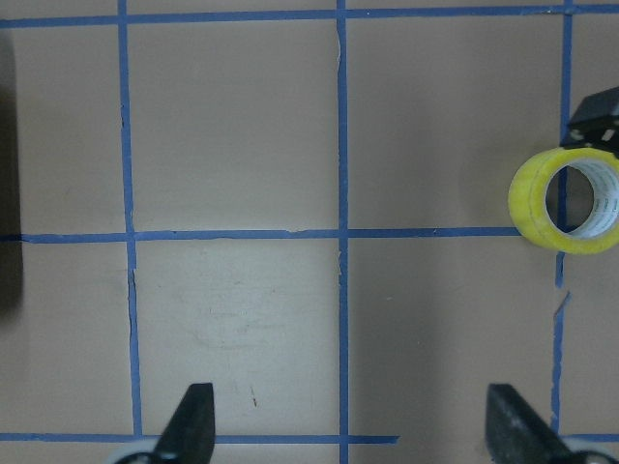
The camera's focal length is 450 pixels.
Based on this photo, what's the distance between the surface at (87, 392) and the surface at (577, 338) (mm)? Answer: Around 568 mm, point to point.
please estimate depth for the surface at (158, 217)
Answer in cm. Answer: Depth: 50.8 cm.
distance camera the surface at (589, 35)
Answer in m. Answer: It's roughly 0.482 m from the lens.
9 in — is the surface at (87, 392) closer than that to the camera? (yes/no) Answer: no
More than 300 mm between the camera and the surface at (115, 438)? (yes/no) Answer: yes
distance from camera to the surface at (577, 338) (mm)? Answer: The camera is 507 mm from the surface at (577, 338).
